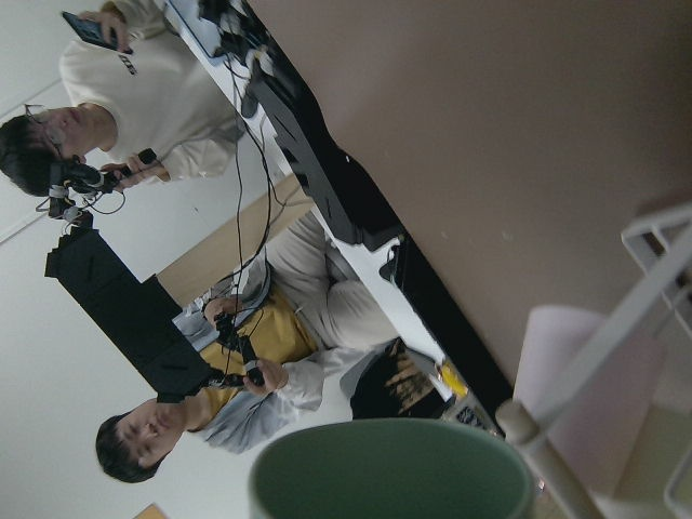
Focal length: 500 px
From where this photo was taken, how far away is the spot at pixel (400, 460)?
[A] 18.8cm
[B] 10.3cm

[A]

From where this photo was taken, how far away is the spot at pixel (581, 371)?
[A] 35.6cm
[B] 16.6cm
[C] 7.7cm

[B]

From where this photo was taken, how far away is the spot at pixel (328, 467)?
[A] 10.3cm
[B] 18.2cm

[B]

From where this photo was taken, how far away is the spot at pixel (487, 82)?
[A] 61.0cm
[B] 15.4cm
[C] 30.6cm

[C]

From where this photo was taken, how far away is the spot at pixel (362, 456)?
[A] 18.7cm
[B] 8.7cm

[A]

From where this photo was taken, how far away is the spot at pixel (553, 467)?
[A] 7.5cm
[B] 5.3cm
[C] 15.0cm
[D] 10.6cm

[C]

